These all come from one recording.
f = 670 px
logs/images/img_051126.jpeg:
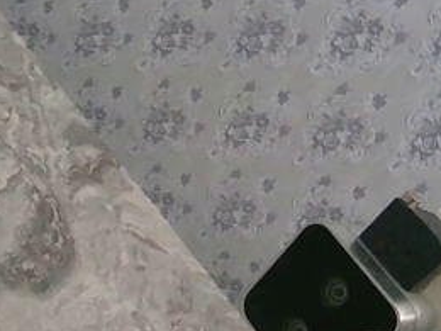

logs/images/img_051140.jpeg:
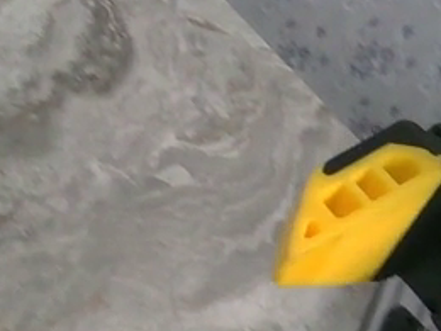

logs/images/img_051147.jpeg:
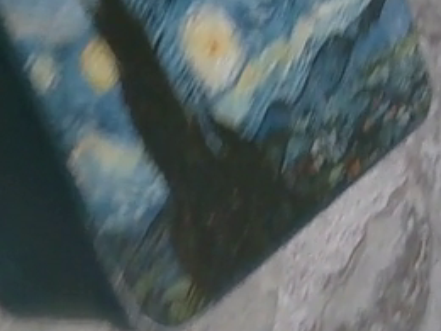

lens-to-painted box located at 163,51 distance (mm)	170
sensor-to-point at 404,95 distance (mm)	255
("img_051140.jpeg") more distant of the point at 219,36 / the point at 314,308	point at 219,36
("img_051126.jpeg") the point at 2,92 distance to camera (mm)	559
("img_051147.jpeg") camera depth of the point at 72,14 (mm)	152
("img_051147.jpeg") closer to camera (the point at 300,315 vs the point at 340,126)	point at 340,126
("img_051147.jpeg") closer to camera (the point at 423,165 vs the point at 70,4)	point at 70,4
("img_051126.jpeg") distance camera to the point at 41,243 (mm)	470
